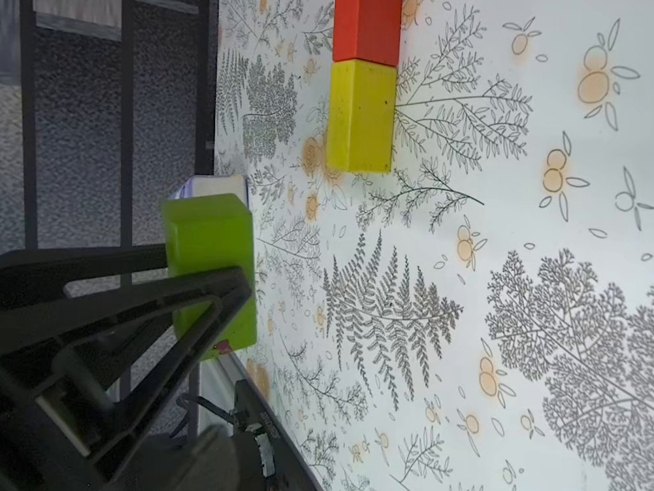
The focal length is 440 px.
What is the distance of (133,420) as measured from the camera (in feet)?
0.62

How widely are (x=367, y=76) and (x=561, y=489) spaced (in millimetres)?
210

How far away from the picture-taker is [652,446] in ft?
0.44

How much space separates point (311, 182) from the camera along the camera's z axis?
37.1 centimetres

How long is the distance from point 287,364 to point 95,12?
0.48 metres

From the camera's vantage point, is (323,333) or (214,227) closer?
(214,227)

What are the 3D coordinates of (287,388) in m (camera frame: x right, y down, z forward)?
(-0.029, 0.119, 0.439)

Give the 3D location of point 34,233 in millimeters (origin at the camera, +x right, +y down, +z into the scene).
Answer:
(-340, -20, 646)

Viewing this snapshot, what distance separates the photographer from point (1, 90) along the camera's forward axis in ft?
1.97

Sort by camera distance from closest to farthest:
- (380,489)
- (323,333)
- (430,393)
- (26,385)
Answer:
(26,385)
(430,393)
(380,489)
(323,333)

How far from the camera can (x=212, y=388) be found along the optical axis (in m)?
0.70

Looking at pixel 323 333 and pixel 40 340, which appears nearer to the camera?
pixel 40 340

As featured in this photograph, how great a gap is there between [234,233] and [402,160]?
10.5cm

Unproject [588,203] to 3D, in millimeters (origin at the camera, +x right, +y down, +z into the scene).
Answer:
(98, -14, 146)

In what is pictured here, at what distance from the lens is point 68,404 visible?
0.576 ft

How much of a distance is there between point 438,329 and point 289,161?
9.03 inches

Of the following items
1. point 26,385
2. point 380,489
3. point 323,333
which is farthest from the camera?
point 323,333

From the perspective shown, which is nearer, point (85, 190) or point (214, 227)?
point (214, 227)

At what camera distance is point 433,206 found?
0.23 meters

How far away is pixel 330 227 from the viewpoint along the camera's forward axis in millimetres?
344

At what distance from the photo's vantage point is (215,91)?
684 millimetres

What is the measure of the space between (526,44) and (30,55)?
0.62 m

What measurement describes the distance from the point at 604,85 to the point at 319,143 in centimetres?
24.3
